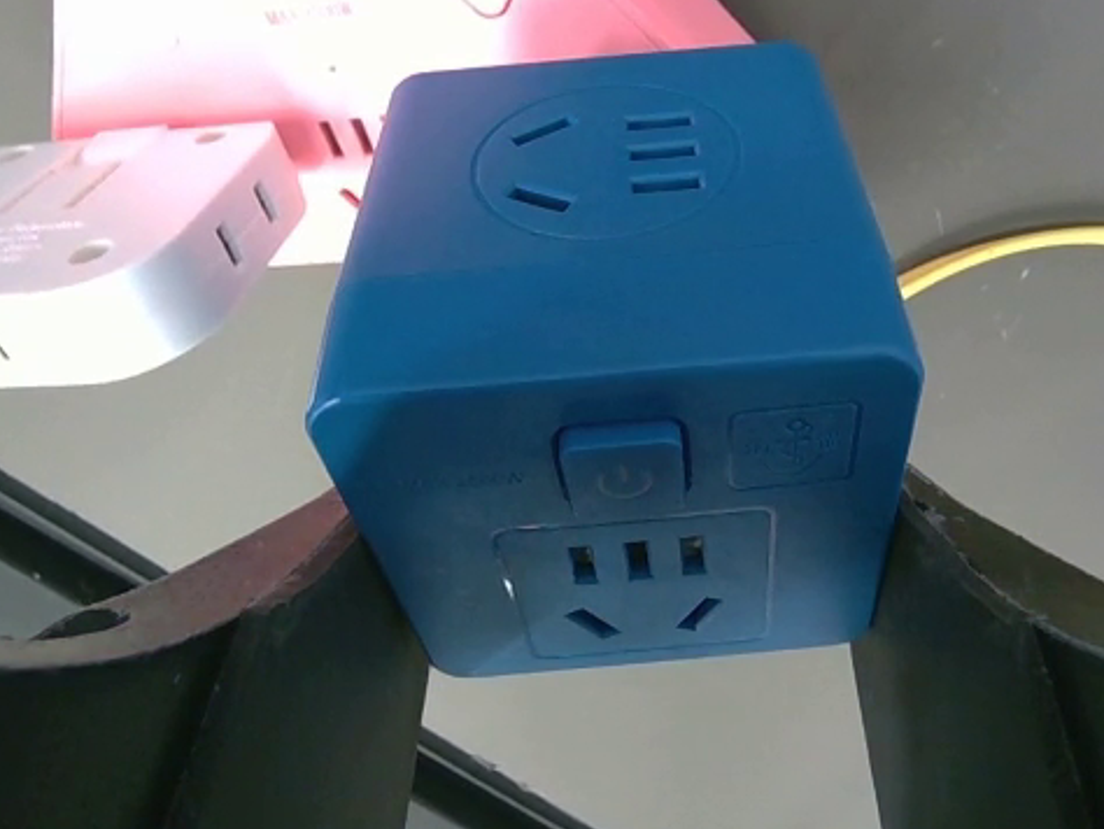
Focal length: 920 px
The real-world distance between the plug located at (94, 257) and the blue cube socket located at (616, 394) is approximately 9 centimeters.
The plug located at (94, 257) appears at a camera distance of 13 centimeters.
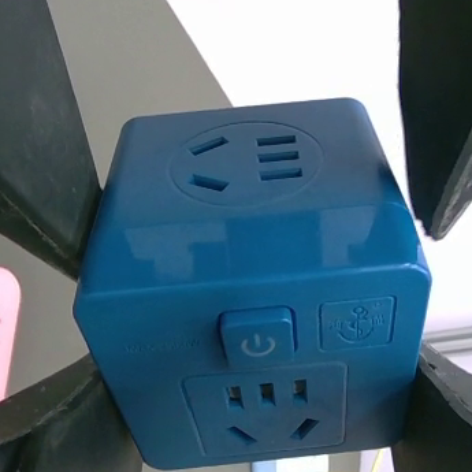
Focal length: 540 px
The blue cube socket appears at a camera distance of 8 centimeters.
